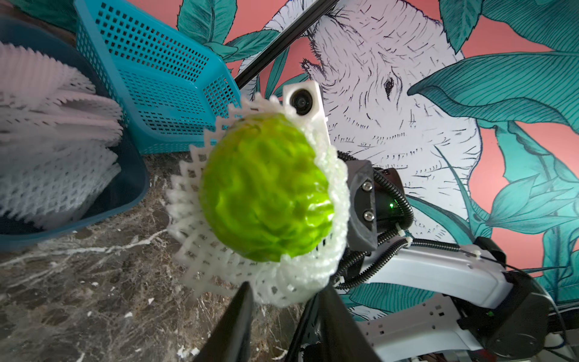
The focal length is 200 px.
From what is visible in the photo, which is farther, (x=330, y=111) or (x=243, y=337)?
(x=330, y=111)

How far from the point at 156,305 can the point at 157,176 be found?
0.647 feet

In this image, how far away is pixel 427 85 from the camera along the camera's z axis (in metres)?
0.568

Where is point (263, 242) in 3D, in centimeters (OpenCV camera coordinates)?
(-0.9, 2.7, 8.6)

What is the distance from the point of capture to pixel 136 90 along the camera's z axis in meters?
0.417

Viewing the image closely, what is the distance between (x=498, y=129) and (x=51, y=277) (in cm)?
88.0

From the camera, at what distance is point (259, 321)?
0.420 metres

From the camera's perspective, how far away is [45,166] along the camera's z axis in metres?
0.207

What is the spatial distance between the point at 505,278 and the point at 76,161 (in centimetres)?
52.1

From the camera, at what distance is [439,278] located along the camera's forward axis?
0.267 m

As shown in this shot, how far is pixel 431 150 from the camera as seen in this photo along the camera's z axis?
58.1cm

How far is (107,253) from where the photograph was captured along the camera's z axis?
26.6 centimetres

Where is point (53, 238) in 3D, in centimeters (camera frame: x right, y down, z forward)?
(-26.4, 6.7, 23.2)

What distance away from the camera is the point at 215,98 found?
0.597m

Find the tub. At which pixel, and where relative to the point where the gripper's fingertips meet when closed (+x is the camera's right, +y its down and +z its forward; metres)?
(138, 182), offset (-0.205, -0.042, 0.190)

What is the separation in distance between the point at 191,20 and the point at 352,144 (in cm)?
54.4

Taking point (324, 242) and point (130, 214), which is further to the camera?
point (130, 214)

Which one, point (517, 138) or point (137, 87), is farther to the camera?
point (517, 138)
